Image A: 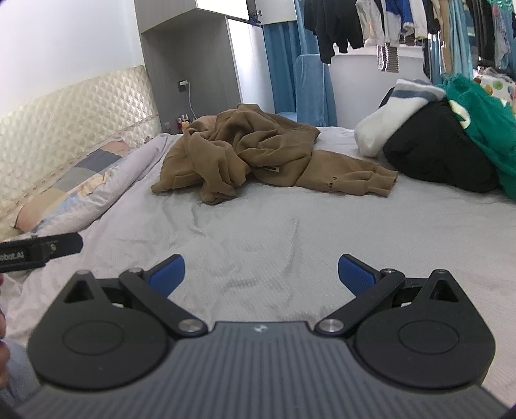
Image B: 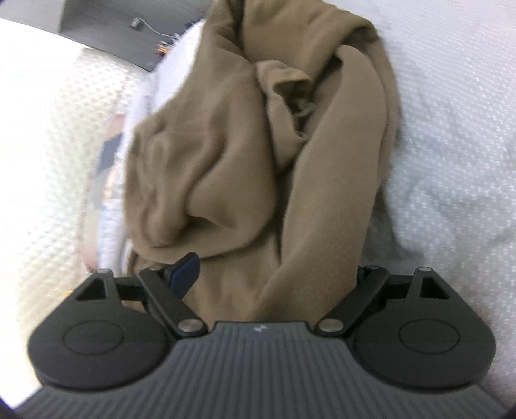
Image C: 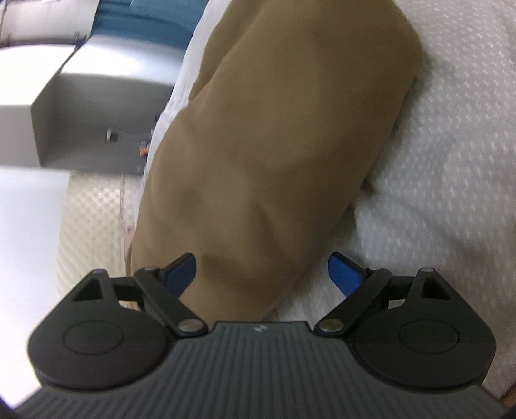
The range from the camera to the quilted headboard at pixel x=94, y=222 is 1021 mm.
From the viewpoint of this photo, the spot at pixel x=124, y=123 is 1426 mm away.
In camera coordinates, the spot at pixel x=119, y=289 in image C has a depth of 72 mm.
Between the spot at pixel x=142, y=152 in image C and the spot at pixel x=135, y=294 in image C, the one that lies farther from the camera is the spot at pixel x=142, y=152 in image C.
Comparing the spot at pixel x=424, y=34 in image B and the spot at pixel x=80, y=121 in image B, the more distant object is the spot at pixel x=80, y=121 in image B.
